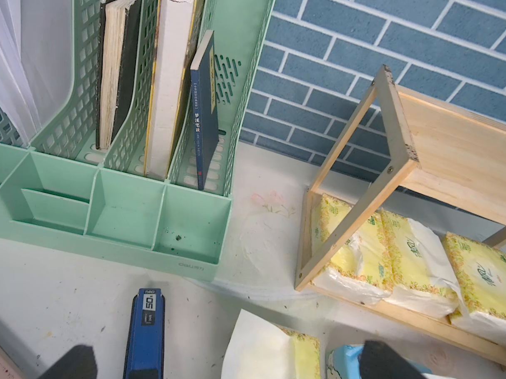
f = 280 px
Question: Hey, in this wrist-cam shot, is the dark blue book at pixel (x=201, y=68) down or up from the mint green file organizer at pixel (x=37, y=183)? Return JSON.
Answer: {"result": "up"}

Question: answer left or right: which way must the mint green file organizer at pixel (x=37, y=183) move to be horizontally centred in the image? Return JSON.
Answer: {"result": "right"}

Question: Getting the dark blue book to the mint green file organizer at pixel (x=37, y=183) means moving it which way on screen, right or left? Return JSON.
Answer: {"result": "left"}

